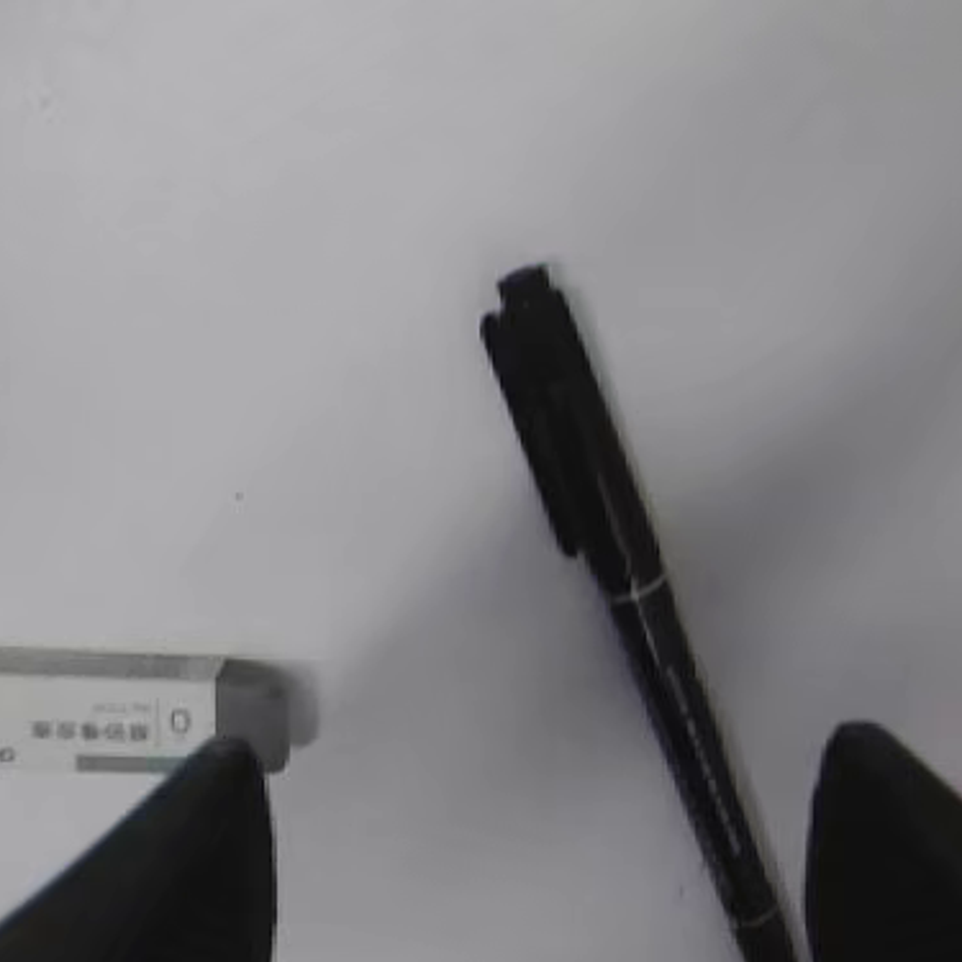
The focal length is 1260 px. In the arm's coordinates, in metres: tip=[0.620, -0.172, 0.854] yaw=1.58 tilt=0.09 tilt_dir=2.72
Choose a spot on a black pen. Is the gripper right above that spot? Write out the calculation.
Black pen: pixel (552, 396)
Spot straight below the gripper: (522, 559)
Gap right in the image ≈ 0.004 m
Gap up in the image ≈ 0.028 m
Image right, in the arm's axes = (cos(yaw), sin(yaw)) = (cos(1.58), sin(1.58)) = (-0.009, 1.000)
Image up, in the arm's axes = (-sin(yaw), cos(yaw)) = (-1.000, -0.009)
Move = gap right * image right + gap up * image up = 0.004 * (-0.009, 1.000) + 0.028 * (-1.000, -0.009) = (-0.028, 0.004) m
Goal = tip + move = (0.620, -0.172) + (-0.028, 0.004) = (0.592, -0.168) m
Length of the move = sqrt((-0.028)^2 + 0.004^2) = 0.028 m
Lined up (within 0.02 m)? 0.028 >= 0.02, so no
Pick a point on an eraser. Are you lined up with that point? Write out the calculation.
Eraser: pixel (80, 711)
Spot straight below the gripper: (522, 559)
Gap right in the image ≈ -0.067 m
Gap up in the image ≈ -0.020 m
Image right, in the arm's axes = (cos(yaw), sin(yaw)) = (cos(1.58), sin(1.58)) = (-0.009, 1.000)
Image up, in the arm's axes = (-sin(yaw), cos(yaw)) = (-1.000, -0.009)
Move = gap right * image right + gap up * image up = -0.067 * (-0.009, 1.000) + (-0.020) * (-1.000, -0.009) = (0.021, -0.067) m
Goal = tip + move = (0.620, -0.172) + (0.021, -0.067) = (0.641, -0.239) m
Length of the move = sqrt(0.021^2 + (-0.067)^2) = 0.070 m
Lined up (within 0.02 m)? 0.070 >= 0.02, so no
